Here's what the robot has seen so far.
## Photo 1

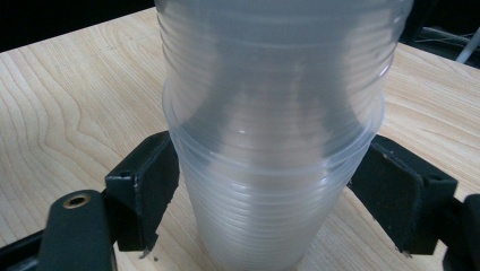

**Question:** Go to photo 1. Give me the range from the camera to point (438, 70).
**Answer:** 270 millimetres

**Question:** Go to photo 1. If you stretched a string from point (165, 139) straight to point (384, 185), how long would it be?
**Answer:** 76 millimetres

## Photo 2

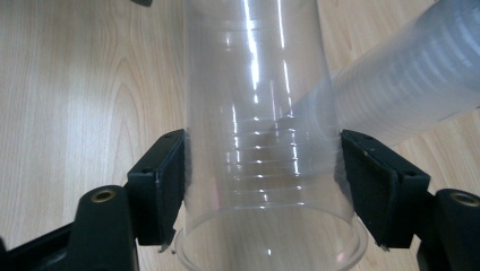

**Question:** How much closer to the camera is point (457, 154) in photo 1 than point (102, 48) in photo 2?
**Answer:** 51 millimetres

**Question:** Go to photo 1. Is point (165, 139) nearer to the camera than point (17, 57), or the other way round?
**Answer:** point (165, 139)

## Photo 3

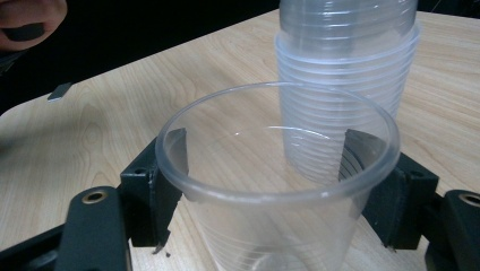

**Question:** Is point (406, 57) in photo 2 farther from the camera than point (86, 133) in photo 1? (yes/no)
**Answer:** no

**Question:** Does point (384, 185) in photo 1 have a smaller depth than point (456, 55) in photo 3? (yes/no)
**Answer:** yes

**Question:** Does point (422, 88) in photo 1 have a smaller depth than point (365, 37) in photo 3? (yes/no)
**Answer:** no

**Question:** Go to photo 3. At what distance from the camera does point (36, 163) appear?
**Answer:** 247 millimetres

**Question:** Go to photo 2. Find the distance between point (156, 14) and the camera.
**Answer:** 269 millimetres

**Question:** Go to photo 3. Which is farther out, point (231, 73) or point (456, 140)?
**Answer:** point (231, 73)

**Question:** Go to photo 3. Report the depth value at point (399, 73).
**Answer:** 113 millimetres

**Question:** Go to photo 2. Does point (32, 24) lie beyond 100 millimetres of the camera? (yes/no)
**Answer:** yes

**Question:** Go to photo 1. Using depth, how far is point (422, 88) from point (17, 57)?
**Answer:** 452 millimetres

